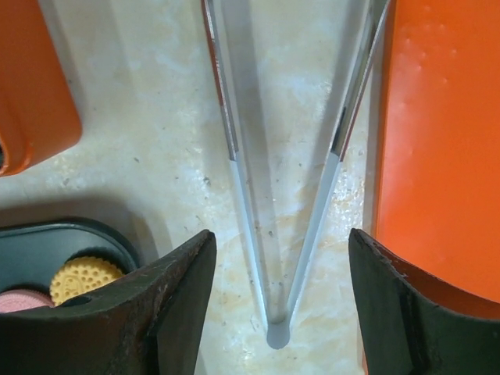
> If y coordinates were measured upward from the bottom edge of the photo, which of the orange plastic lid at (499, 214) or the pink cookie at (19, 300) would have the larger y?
the orange plastic lid
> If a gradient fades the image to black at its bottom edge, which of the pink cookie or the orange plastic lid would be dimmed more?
the pink cookie
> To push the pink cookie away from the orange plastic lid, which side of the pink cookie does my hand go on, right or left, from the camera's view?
right
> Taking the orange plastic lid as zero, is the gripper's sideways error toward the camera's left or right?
left
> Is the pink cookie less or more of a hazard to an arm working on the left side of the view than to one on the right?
more
